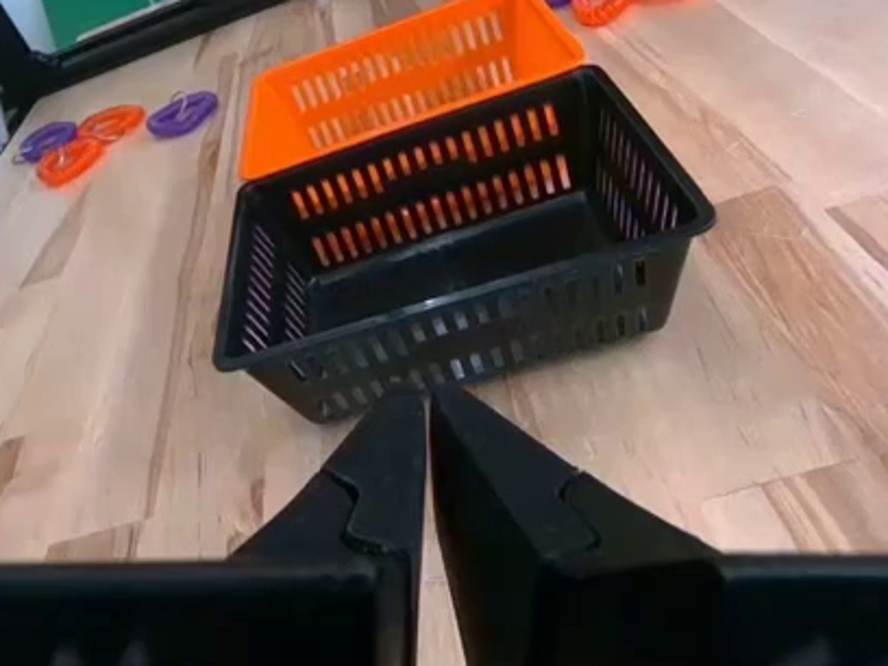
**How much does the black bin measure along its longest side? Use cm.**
About 15.4 cm.

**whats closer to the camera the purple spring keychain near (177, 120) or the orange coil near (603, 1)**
The orange coil.

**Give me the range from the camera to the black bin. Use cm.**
About 30.3 cm.

